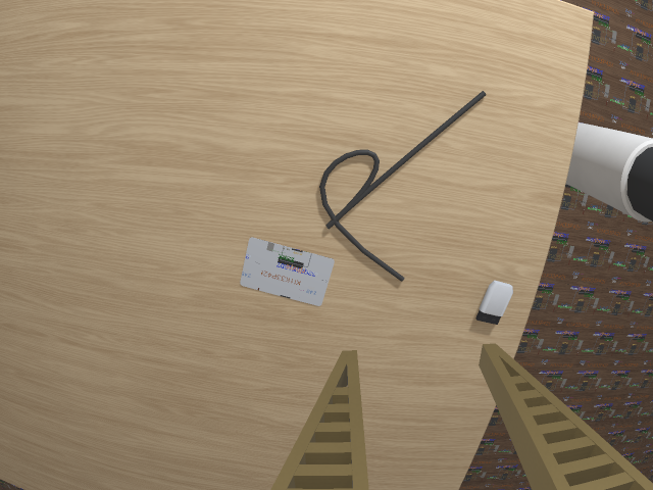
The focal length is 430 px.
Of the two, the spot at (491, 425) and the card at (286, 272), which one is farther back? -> spot at (491, 425)
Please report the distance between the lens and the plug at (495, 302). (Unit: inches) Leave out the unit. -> 16.4
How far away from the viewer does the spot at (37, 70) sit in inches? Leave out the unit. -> 14.1
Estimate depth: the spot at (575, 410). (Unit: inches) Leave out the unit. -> 59.1
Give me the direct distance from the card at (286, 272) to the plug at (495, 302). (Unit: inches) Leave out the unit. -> 8.5
